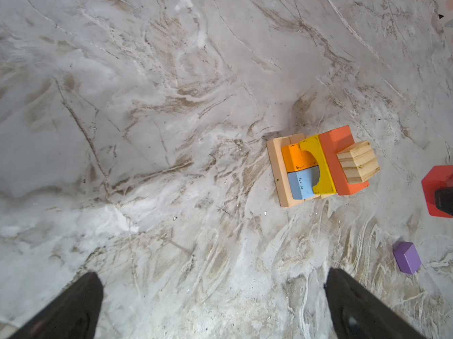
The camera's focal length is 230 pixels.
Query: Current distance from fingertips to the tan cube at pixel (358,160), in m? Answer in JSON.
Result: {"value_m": 0.177}
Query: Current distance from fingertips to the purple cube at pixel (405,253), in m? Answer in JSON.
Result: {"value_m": 0.356}
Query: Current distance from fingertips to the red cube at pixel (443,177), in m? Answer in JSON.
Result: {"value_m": 0.200}
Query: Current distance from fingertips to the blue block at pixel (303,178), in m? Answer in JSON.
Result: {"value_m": 0.186}
